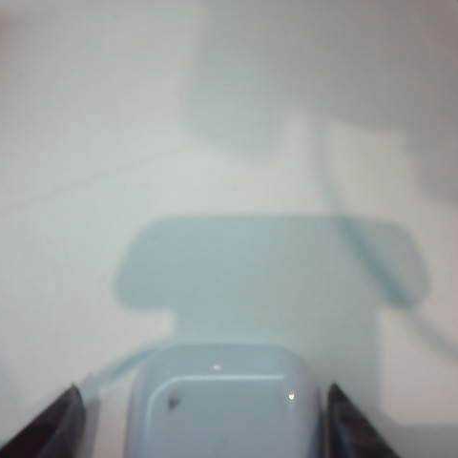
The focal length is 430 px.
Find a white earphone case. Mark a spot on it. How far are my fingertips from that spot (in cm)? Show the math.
Where the fingertips would meet: pixel (204, 403), depth ≈ 9.5 cm
White earphone case: pixel (222, 401), depth ≈ 9.7 cm
Forward = object depth - fingertip depth = 9.7 - 9.5 = 0.2 cm
Right of the fingertips ≈ 0.4 cm
Down from the fingertips ≈ 0.0 cm
Total distance = sqrt(forward^2 + right^2 + down^2) = sqrt(0.2^2 + 0.4^2 + 0.0^2) = 0.4 cm
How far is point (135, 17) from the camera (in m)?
0.14
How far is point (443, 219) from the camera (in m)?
0.13
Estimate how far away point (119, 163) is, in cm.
12.8
